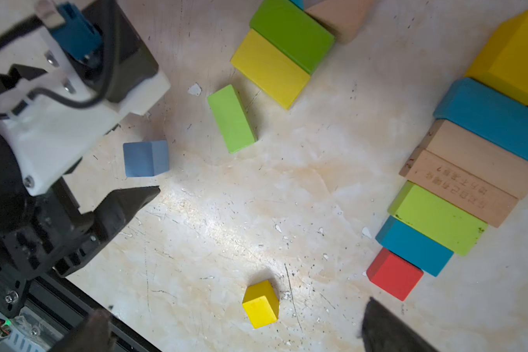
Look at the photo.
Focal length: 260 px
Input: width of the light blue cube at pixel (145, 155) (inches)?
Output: Approximately 1.6 in.
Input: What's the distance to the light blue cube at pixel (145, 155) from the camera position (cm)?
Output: Approximately 23.9 cm.
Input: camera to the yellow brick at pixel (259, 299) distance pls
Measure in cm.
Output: Approximately 24.0 cm.
